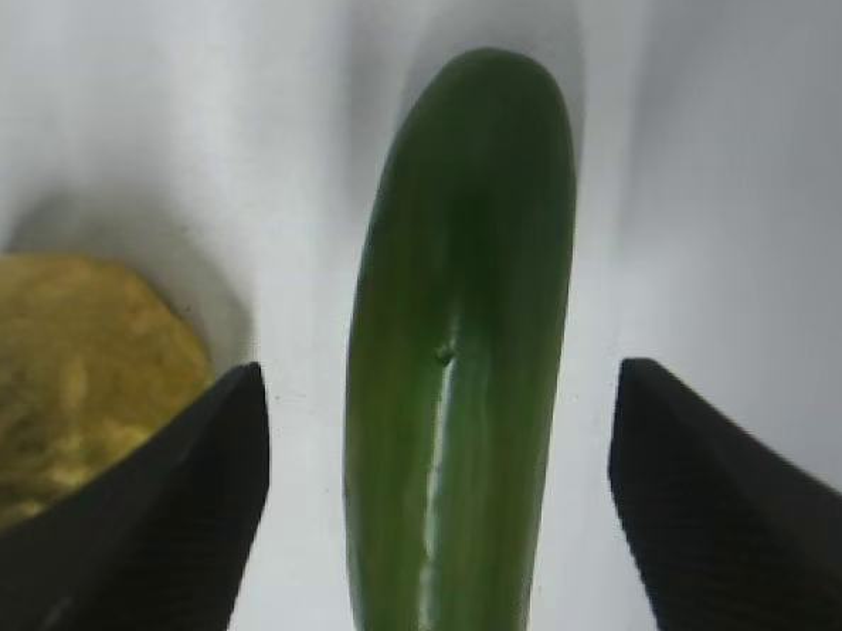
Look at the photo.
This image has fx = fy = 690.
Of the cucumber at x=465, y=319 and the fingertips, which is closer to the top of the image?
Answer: The cucumber at x=465, y=319 is closer to the top edge than the fingertips.
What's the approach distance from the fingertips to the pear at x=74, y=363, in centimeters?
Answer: Roughly 2.3 centimeters ahead of the tips.
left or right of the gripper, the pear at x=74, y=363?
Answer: Left, that's it.
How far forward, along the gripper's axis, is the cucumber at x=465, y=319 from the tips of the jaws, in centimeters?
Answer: 1.8 centimeters ahead.
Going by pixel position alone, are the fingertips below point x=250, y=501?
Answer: No.
